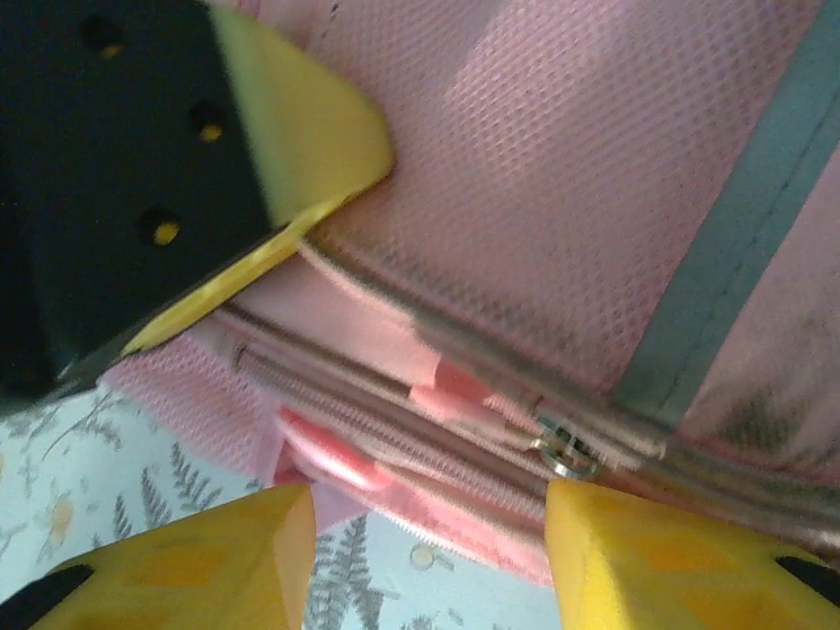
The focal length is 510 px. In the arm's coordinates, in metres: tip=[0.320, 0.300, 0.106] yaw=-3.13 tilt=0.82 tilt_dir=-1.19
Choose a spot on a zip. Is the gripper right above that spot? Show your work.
Zip: at (394, 414)
Going straight down, the gripper lands at: (469, 503)
Gap right in the image ≈ -0.013 m
Gap up in the image ≈ 0.020 m
Image right, in the arm's axes = (cos(yaw), sin(yaw)) = (cos(-3.13), sin(-3.13)) = (-1.000, -0.012)
Image up, in the arm's axes = (-sin(yaw), cos(yaw)) = (0.012, -1.000)
Move = gap right × image right + gap up × image up = -0.013 × (-1.000, -0.012) + 0.020 × (0.012, -1.000) = (0.013, -0.020) m
Goal = tip + move = (0.320, 0.300) + (0.013, -0.020) = (0.333, 0.280) m
Length of the move = √(0.013² + (-0.020)²) = 0.024 m
Lined up (within 0.02 m)? 0.024 ≥ 0.02, so no
